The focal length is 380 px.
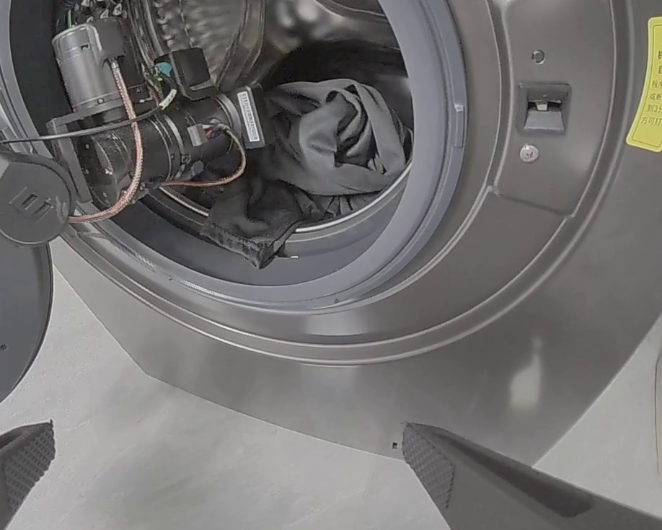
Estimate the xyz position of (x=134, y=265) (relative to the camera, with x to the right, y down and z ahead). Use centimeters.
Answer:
(-19.4, 0.2, 34.0)

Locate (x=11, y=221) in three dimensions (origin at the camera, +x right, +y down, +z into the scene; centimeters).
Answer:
(-17.7, -2.3, 15.9)

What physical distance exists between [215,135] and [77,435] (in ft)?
1.980

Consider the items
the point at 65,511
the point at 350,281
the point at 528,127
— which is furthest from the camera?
the point at 65,511

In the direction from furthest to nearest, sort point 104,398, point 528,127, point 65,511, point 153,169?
1. point 104,398
2. point 65,511
3. point 153,169
4. point 528,127

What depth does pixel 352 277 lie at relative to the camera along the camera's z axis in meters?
0.255

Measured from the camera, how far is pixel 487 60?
0.452 ft

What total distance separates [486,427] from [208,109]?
1.199 feet

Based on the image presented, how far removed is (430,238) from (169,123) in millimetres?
178

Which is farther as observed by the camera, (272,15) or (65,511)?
(65,511)

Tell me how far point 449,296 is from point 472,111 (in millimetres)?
119

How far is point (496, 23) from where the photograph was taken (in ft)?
0.417

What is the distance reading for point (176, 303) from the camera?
36.0 cm

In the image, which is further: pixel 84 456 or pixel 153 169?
pixel 84 456

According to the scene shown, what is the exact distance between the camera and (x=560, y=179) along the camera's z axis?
0.534 ft

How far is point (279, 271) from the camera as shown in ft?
1.017

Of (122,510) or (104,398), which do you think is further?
(104,398)

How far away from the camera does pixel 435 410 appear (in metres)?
0.345

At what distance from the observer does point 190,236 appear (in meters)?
0.338

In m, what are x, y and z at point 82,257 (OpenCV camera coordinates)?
(-0.264, -0.005, 0.344)

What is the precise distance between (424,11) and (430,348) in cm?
21.5

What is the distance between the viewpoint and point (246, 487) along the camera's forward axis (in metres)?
0.472

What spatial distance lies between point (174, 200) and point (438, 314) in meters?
0.265
